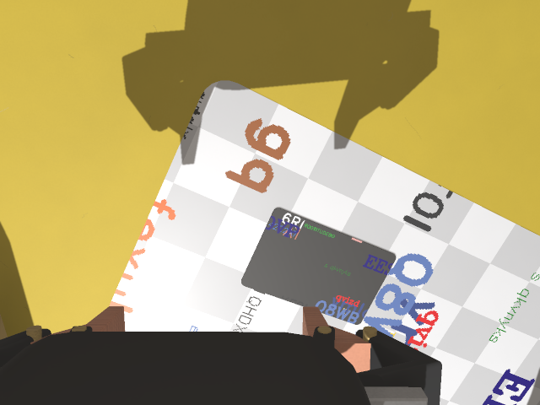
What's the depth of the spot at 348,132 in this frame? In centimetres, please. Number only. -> 23.9
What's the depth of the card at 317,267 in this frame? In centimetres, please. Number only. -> 25.9
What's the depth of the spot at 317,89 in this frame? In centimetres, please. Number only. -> 23.0
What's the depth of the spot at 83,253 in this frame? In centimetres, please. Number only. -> 24.0
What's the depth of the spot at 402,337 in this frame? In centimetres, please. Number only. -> 28.3
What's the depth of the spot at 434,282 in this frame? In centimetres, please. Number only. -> 27.3
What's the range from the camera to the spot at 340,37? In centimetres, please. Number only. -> 22.4
